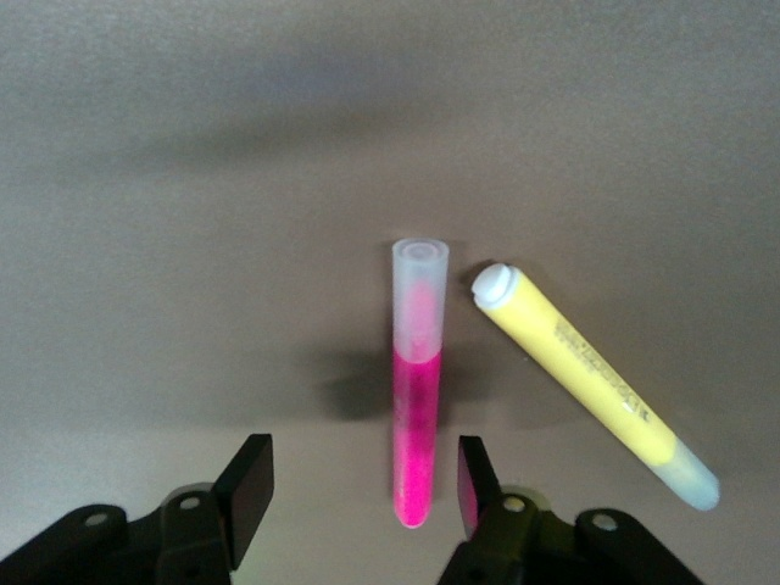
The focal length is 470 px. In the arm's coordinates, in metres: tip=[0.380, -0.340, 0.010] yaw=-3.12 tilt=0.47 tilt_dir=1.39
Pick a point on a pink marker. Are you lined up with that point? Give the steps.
Pink marker: pixel (414, 416)
Going straight down, the gripper lands at: (372, 427)
Error right in the image ≈ 0.017 m
Error up in the image ≈ 0.018 m
Image right, in the arm's axes = (cos(yaw), sin(yaw)) = (cos(-3.12), sin(-3.12)) = (-1.000, -0.022)
Image up, in the arm's axes = (-sin(yaw), cos(yaw)) = (0.022, -1.000)
Move = error right · image right + error up · image up = 0.017 · (-1.000, -0.022) + 0.018 · (0.022, -1.000) = (-0.017, -0.018) m
Target = tip + move = (0.380, -0.340) + (-0.017, -0.018) = (0.363, -0.358) m
Length of the move = √((-0.017)² + (-0.018)²) = 0.025 m
Lined up (within 0.02 m)? 0.025 ≥ 0.02, so no
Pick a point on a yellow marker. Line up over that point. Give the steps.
Yellow marker: pixel (594, 384)
Going straight down, the gripper lands at: (372, 427)
Error right in the image ≈ 0.074 m
Error up in the image ≈ 0.036 m
Image right, in the arm's axes = (cos(yaw), sin(yaw)) = (cos(-3.12), sin(-3.12)) = (-1.000, -0.022)
Image up, in the arm's axes = (-sin(yaw), cos(yaw)) = (0.022, -1.000)
Move = error right · image right + error up · image up = 0.074 · (-1.000, -0.022) + 0.036 · (0.022, -1.000) = (-0.073, -0.038) m
Target = tip + move = (0.380, -0.340) + (-0.073, -0.038) = (0.307, -0.378) m
Length of the move = √((-0.073)² + (-0.038)²) = 0.082 m
Lined up already (within 0.02 m)? 0.082 ≥ 0.02, so no
